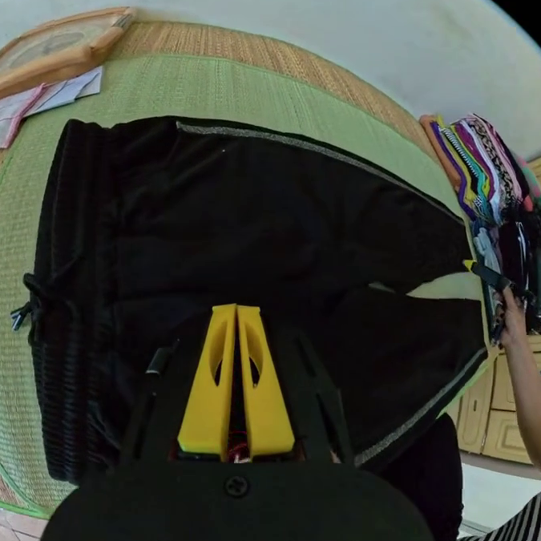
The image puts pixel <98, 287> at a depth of 18.2 centimetres.
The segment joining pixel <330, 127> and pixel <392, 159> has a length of 22.4 centimetres.
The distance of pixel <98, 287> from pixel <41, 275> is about 6.6 centimetres.
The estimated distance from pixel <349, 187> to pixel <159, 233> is 34.4 centimetres.
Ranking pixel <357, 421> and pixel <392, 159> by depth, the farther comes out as pixel <392, 159>.
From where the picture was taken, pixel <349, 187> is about 40.8 centimetres away.
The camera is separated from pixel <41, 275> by 15.0 centimetres.
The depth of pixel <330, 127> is 47.1 centimetres.
